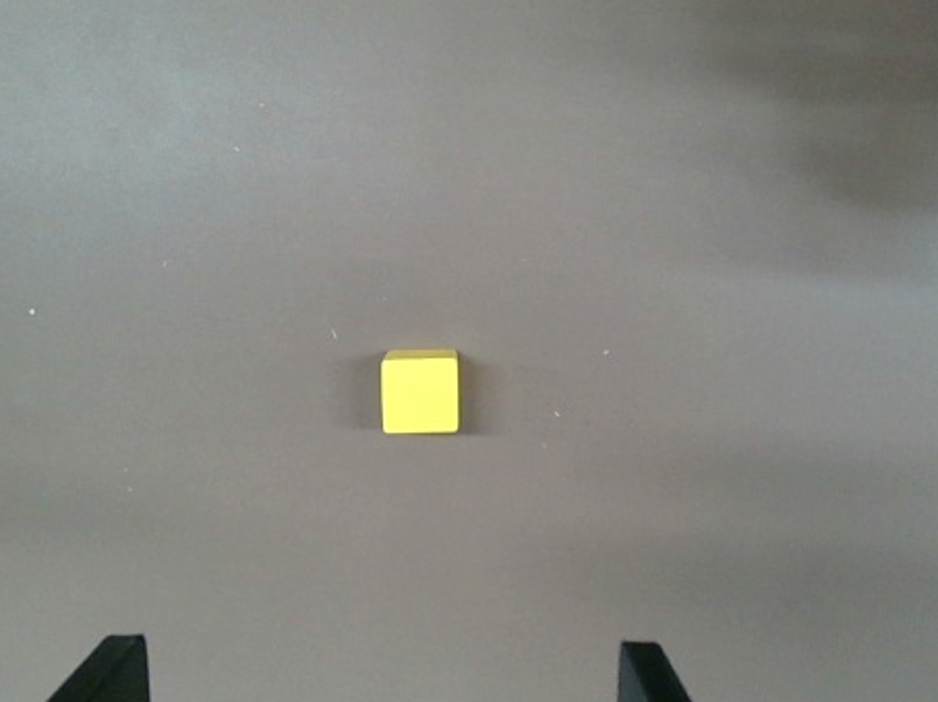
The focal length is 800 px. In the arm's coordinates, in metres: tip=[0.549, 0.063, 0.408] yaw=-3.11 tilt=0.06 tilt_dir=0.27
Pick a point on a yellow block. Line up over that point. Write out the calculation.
Yellow block: pixel (419, 377)
Where the gripper would land: (453, 389)
Gap right in the picture ≈ -0.022 m
Gap up in the picture ≈ 0.008 m
Picture right, in the arm's axes = (cos(yaw), sin(yaw)) = (cos(-3.11), sin(-3.11)) = (-1.000, -0.032)
Picture up, in the arm's axes = (-sin(yaw), cos(yaw)) = (0.032, -1.000)
Move = gap right * picture right + gap up * picture up = -0.022 * (-1.000, -0.032) + 0.008 * (0.032, -1.000) = (0.022, -0.007) m
Goal = tip + move = (0.549, 0.063) + (0.022, -0.007) = (0.571, 0.056) m
Length of the move = sqrt(0.022^2 + (-0.007)^2) = 0.023 m
Already lined up (within 0.02 m)? 0.023 >= 0.02, so no
